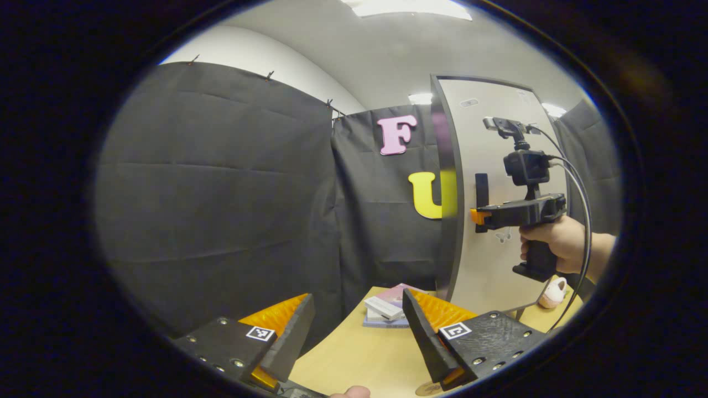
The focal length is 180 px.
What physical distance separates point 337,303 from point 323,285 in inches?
9.73

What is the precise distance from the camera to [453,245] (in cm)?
40.1

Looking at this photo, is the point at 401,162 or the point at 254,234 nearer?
the point at 254,234

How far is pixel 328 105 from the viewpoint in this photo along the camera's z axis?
4.166 ft

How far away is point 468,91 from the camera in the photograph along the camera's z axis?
0.33m

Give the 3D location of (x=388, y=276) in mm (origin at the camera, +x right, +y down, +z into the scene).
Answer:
(227, 543, 1031)

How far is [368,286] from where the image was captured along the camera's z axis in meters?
1.07

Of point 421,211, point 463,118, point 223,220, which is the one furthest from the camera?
point 421,211

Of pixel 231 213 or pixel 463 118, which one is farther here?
pixel 231 213

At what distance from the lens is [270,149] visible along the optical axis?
77.1cm

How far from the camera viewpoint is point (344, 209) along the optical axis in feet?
3.84

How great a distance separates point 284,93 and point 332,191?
0.81 m

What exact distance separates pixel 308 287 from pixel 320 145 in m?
1.02

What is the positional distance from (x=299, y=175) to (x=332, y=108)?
853 millimetres

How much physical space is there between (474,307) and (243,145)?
3.598 feet

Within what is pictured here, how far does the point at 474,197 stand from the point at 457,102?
297 millimetres

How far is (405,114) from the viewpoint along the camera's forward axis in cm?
114.0

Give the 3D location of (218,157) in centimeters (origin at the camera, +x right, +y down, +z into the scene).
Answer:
(-53.4, -19.8, 53.1)

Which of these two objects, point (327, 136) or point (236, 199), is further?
point (327, 136)

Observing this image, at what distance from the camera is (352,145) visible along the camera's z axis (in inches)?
48.35

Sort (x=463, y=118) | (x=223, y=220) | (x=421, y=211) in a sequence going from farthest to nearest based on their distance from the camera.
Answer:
1. (x=421, y=211)
2. (x=223, y=220)
3. (x=463, y=118)

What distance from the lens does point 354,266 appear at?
1.12 metres

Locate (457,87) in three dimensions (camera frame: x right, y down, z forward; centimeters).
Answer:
(30.4, -38.0, 34.1)
